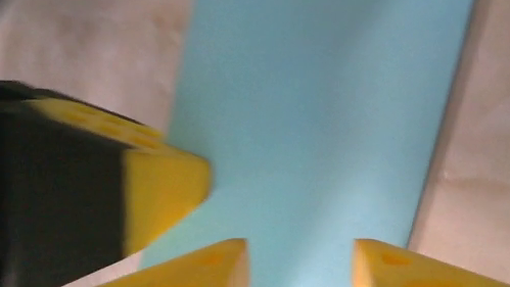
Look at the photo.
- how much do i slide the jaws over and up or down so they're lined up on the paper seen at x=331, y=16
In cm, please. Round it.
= right by 1, up by 4
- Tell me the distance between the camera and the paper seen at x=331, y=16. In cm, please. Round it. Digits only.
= 15
